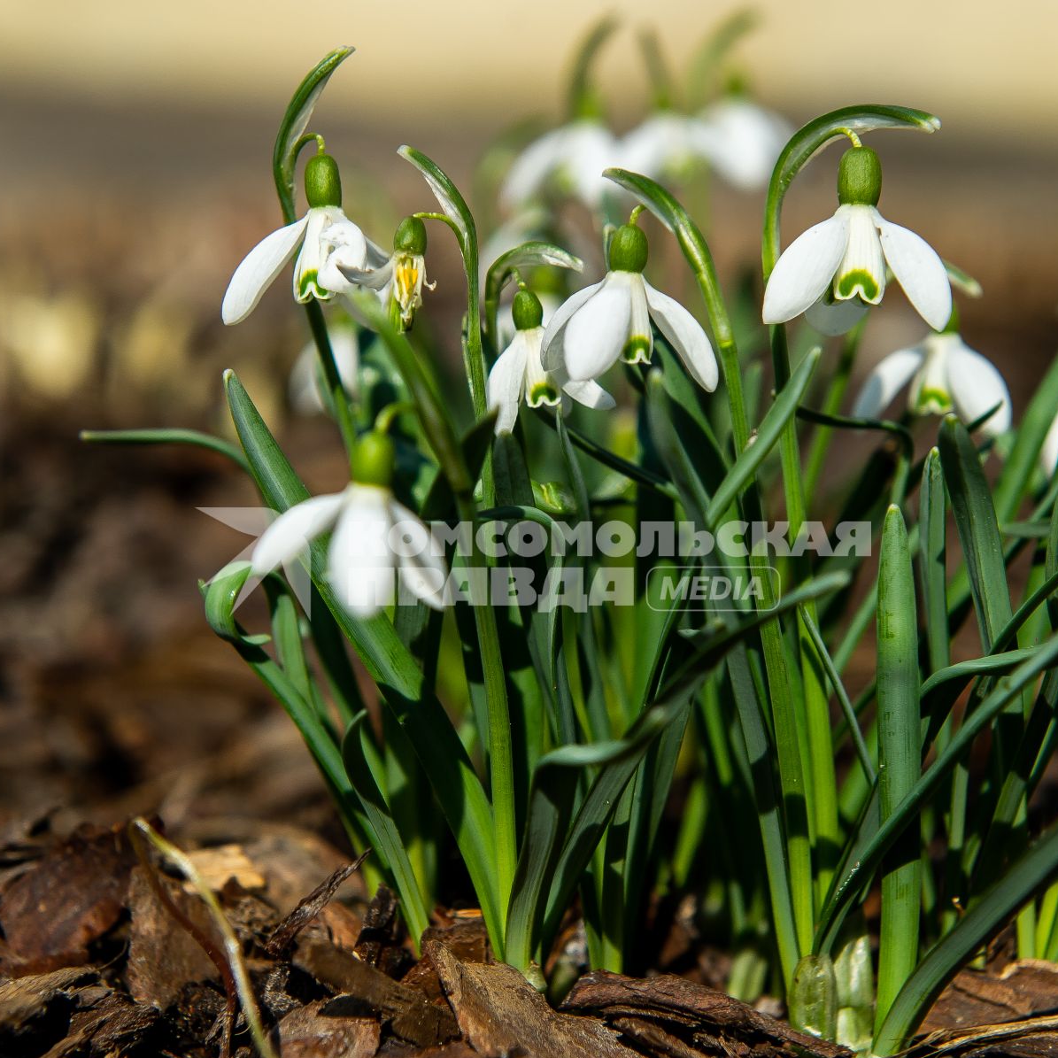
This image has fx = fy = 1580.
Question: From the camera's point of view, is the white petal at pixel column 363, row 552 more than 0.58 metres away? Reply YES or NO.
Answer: NO

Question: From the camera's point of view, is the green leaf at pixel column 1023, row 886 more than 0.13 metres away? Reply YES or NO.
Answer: YES

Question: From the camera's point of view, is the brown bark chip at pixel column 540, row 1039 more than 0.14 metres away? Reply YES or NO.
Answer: YES

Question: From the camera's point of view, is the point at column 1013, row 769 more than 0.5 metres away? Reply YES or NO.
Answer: NO

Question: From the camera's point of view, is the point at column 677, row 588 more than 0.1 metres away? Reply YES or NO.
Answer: YES

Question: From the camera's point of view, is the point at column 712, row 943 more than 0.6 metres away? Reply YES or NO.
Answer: NO

